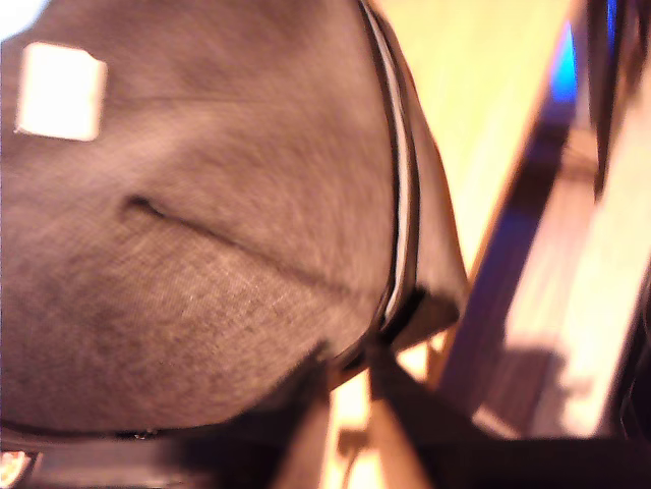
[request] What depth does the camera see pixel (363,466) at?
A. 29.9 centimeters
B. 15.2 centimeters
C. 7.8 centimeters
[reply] A.
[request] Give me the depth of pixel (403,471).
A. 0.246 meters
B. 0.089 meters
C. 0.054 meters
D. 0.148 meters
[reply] B.
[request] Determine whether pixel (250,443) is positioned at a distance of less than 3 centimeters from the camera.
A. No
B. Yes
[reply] A.
